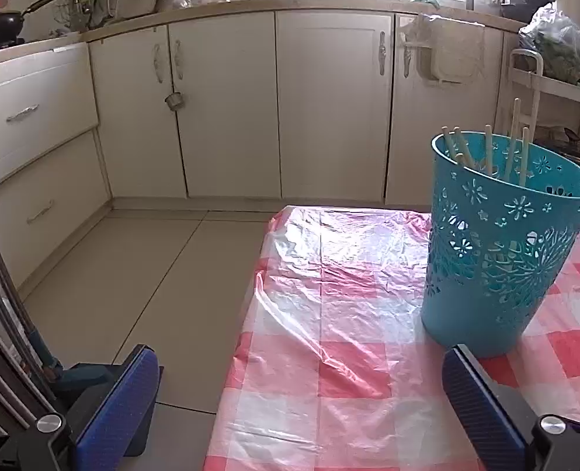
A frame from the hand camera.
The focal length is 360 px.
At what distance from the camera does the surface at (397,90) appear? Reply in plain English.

The camera is separated from the surface at (397,90) by 1.044 m.

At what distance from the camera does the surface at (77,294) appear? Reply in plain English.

The camera is separated from the surface at (77,294) by 0.994 m.

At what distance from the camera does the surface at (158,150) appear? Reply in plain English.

The camera is separated from the surface at (158,150) by 1.270 m.

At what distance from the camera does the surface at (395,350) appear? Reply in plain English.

The camera is separated from the surface at (395,350) by 0.277 m.

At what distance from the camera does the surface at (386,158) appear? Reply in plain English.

The camera is separated from the surface at (386,158) by 1.177 m.

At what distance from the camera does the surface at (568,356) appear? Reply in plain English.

The camera is separated from the surface at (568,356) by 0.243 m.

